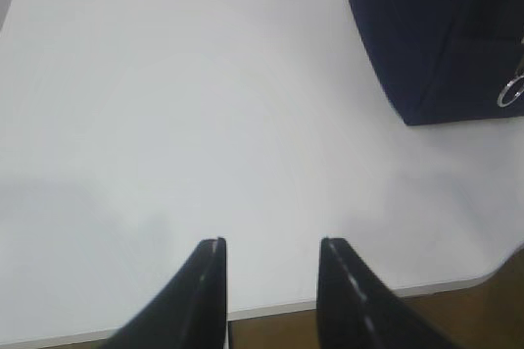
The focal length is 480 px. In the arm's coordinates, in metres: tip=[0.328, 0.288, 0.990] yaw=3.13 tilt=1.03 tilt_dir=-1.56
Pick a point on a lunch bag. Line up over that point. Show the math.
Lunch bag: pixel (459, 25)
Going straight down, the gripper lands: below the picture
Error right in the picture ~ 0.125 m
Error up in the picture ~ 0.218 m
Picture right, in the arm's axes = (cos(yaw), sin(yaw)) = (cos(3.13), sin(3.13)) = (-1.000, 0.012)
Picture up, in the arm's axes = (-sin(yaw), cos(yaw)) = (-0.012, -1.000)
Move = error right * picture right + error up * picture up = 0.125 * (-1.000, 0.012) + 0.218 * (-0.012, -1.000) = (-0.128, -0.216) m
Target = tip + move = (0.328, 0.288) + (-0.128, -0.216) = (0.200, 0.072) m
Distance to move = sqrt((-0.128)**2 + (-0.216)**2) = 0.251 m
Already lined up (within 0.02 m)? 0.251 >= 0.02, so no
